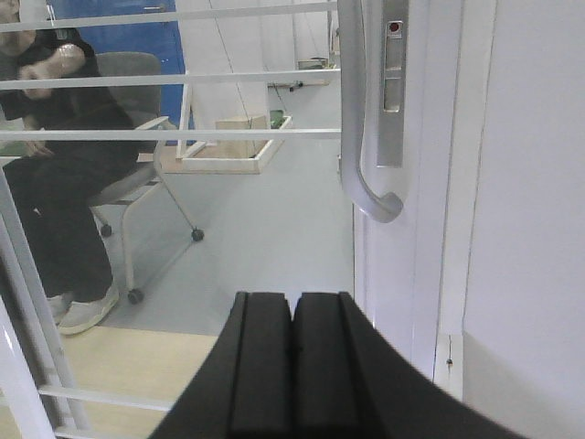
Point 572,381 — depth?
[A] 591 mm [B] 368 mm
A
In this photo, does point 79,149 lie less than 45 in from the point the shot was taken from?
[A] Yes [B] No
A
